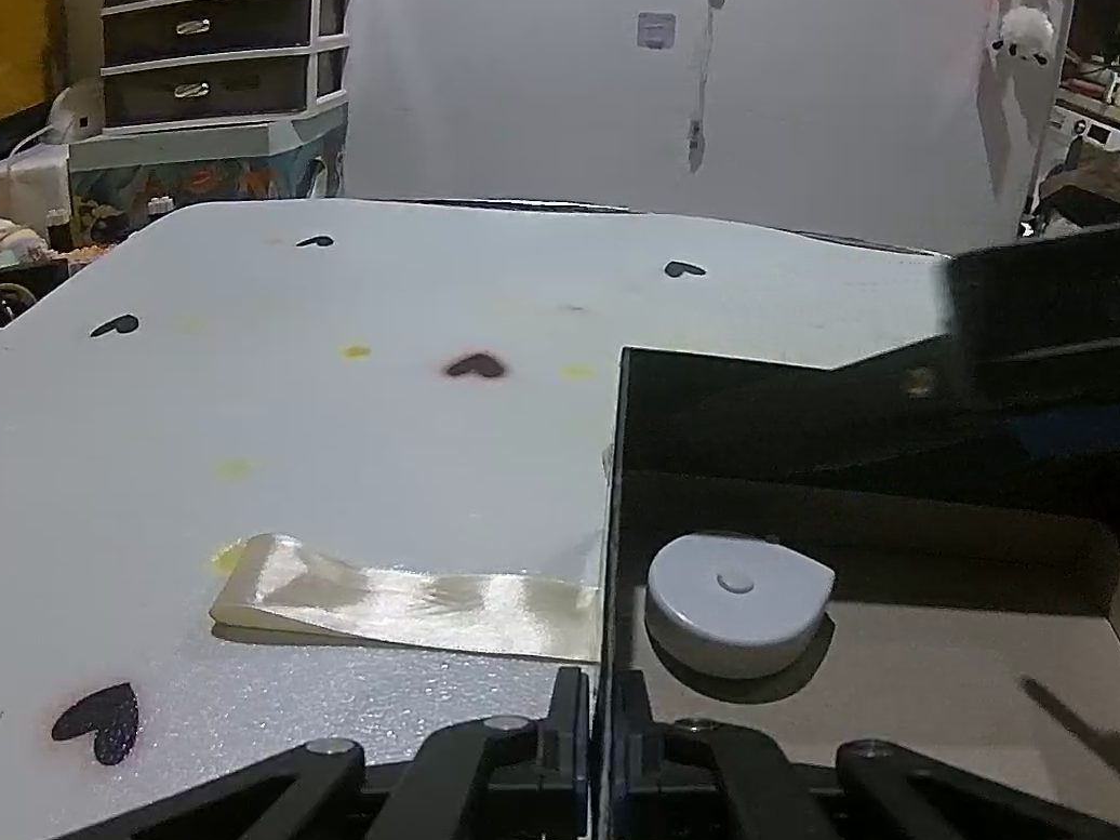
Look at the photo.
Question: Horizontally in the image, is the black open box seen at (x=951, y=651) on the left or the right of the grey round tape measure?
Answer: right

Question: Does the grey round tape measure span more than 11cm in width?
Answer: no

